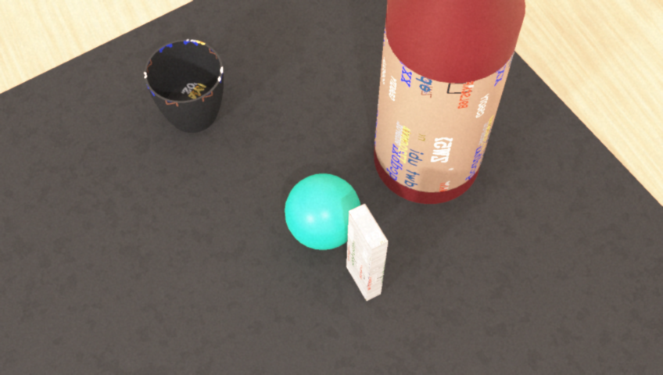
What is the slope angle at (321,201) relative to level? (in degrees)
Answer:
About 11 degrees
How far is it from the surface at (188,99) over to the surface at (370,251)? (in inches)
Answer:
About 7 in
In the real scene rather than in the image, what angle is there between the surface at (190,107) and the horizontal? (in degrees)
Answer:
About 87 degrees
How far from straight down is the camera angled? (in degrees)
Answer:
About 29 degrees
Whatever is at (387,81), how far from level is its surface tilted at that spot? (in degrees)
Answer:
About 90 degrees
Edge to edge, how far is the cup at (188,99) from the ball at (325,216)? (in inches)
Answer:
About 3 in
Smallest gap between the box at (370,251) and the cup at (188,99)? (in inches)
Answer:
About 5 in
